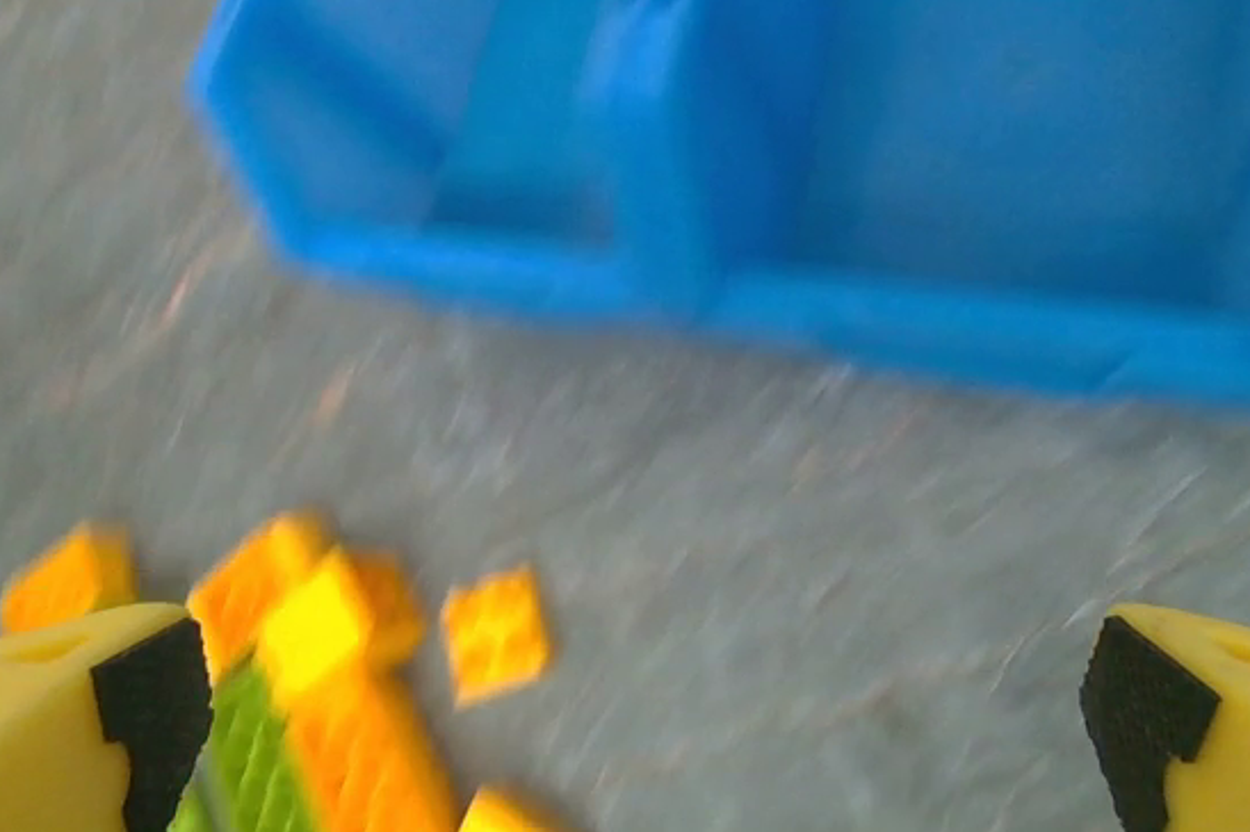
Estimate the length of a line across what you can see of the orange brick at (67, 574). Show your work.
True size ~ 5.2 cm
Edge pixels: (4, 592), (129, 557)
Size in pixels = sqrt((129 - 4)**2 + (592 - 557)**2) = 130 px
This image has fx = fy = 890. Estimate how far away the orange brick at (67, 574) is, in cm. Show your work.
Depth = focal length * true size / size in pixels = 890 * 5.2 / 130 = 35.6 cm
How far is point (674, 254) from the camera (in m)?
0.235
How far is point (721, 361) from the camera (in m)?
0.299
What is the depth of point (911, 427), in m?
0.269
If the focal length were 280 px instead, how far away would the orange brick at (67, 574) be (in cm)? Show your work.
Depth = focal length * true size / size in pixels = 280 * 5.2 / 130 = 11.2 cm
